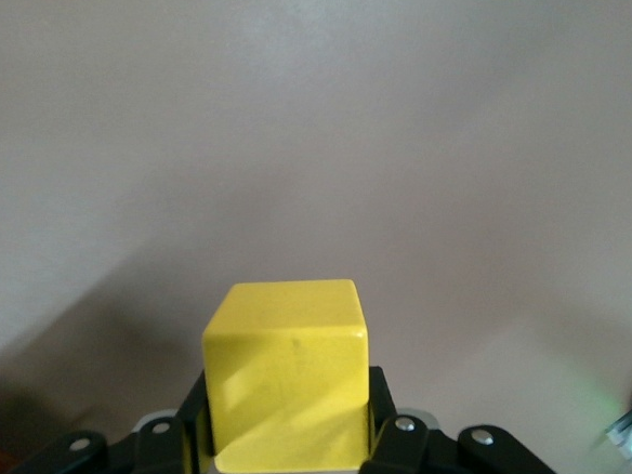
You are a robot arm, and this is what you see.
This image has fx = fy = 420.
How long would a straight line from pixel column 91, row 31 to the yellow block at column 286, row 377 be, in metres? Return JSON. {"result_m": 0.363}
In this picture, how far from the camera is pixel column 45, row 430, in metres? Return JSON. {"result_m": 0.446}
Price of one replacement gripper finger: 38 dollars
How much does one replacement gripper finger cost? One replacement gripper finger costs 38 dollars.
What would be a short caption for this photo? Yellow block held by a black gripper
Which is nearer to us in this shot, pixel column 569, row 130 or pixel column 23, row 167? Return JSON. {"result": "pixel column 23, row 167"}
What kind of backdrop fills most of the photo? A plain, greyish-white surface
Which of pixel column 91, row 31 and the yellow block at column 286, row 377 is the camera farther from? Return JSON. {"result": "pixel column 91, row 31"}
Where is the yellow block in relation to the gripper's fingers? Between the two black fingers
